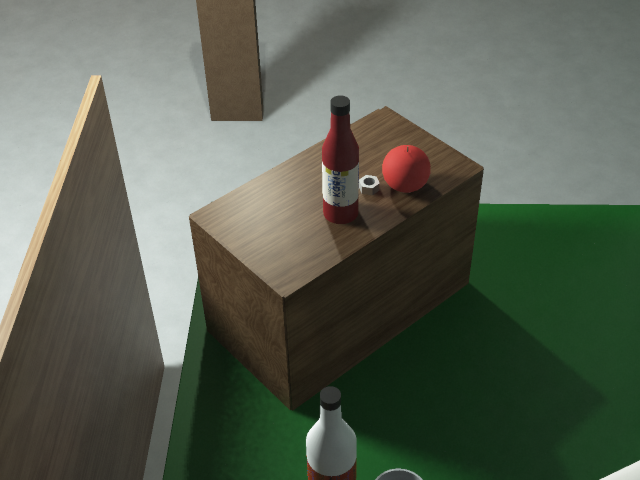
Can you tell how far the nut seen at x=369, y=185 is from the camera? I'd say 5.3 ft.
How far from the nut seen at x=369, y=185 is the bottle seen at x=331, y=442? Close to 1.5 ft.
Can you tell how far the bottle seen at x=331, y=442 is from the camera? About 4.5 ft from the camera.
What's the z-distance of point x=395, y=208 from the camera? The depth is 5.2 ft.
